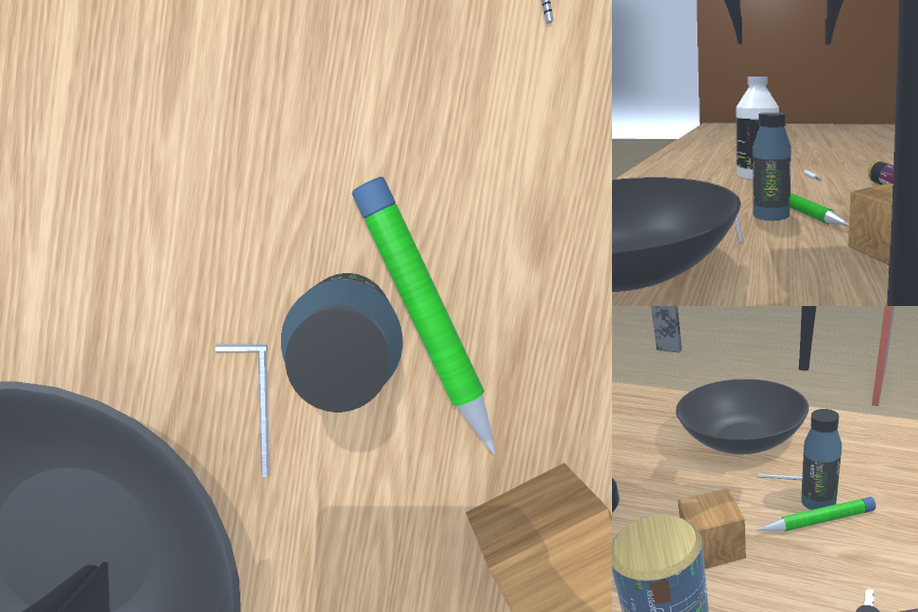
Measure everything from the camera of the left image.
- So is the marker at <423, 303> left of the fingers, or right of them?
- right
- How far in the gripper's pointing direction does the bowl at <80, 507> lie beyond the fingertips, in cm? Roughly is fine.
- roughly 19 centimetres
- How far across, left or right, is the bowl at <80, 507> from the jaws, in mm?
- 142 millimetres left
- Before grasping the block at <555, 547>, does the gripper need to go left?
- no
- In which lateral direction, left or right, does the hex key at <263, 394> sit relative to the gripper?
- left
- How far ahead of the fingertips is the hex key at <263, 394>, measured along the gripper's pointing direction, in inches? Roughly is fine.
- roughly 7 inches
